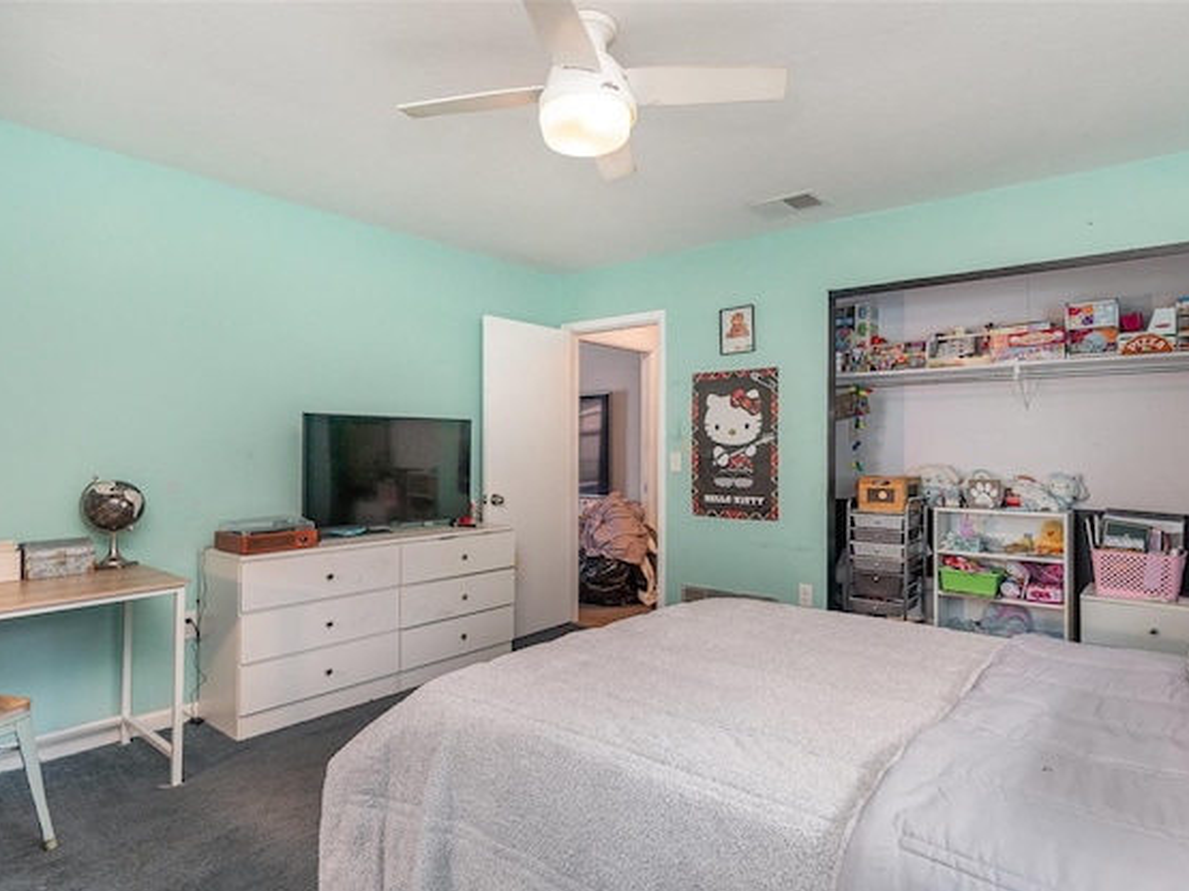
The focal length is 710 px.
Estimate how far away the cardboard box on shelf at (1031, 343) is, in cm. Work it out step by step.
Opposite edges: (987, 343), (1065, 340)
Physical size ≈ 35.2 cm
Apparent size = √((1065 − 987)² + (343 − 340)²) = 78 px
Distance = focal length × physical size / apparent size = 710 × 35.2 / 78 = 320.4 cm
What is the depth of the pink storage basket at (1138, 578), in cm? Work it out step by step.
Opposite edges: (1092, 573), (1182, 577)
Physical size ≈ 37.8 cm
Apparent size = √((1182 − 1092)² + (577 − 573)²) = 90 px
Distance = focal length × physical size / apparent size = 710 × 37.8 / 90 = 298.2 cm
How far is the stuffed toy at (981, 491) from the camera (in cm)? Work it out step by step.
Opposite edges: (962, 489), (1005, 489)
Physical size ≈ 20.9 cm
Apparent size = 1005 − 962 = 43 px
Distance = focal length × physical size / apparent size = 710 × 20.9 / 43 = 345.1 cm
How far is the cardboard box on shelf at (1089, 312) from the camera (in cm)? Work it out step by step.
Opposite edges: (1065, 317), (1119, 313)
Physical size ≈ 23.9 cm
Apparent size = √((1119 − 1065)² + (317 − 313)²) = 54 px
Distance = focal length × physical size / apparent size = 710 × 23.9 / 54 = 314.2 cm
